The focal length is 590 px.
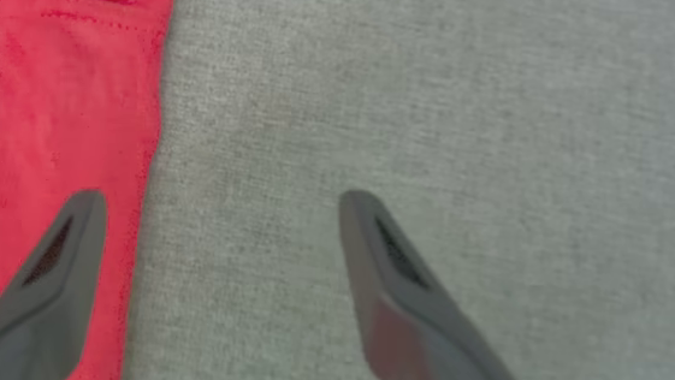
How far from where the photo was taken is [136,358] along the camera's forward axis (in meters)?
0.154

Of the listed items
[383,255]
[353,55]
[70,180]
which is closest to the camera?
[383,255]

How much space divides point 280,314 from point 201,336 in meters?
0.023

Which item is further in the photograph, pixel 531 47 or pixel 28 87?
pixel 531 47

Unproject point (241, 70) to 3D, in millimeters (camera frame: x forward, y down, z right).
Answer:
(171, -36, -28)

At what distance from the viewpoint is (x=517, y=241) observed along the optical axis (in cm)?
19.0

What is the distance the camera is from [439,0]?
19.4 centimetres

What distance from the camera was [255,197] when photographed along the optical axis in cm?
16.7

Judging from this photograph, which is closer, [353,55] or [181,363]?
[181,363]

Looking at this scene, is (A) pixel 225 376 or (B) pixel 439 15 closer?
(A) pixel 225 376

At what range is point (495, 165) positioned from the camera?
0.191 meters

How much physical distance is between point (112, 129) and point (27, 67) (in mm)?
30

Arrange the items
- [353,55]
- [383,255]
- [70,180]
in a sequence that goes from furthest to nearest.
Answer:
[353,55], [70,180], [383,255]

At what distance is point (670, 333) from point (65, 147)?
0.627 ft

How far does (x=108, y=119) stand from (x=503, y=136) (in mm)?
119

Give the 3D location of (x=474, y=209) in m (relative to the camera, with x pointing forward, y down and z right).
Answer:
(0.187, 0.006, 0.039)

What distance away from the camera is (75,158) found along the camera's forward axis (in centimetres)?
15.2

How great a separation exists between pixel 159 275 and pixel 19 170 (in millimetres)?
49

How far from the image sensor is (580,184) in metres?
0.199

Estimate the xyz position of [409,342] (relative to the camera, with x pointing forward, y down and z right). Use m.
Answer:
(0.085, 0.021, 0.009)

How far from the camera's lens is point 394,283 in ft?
0.300

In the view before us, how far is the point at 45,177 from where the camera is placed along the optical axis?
15.0cm

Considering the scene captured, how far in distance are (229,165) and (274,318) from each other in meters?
0.045
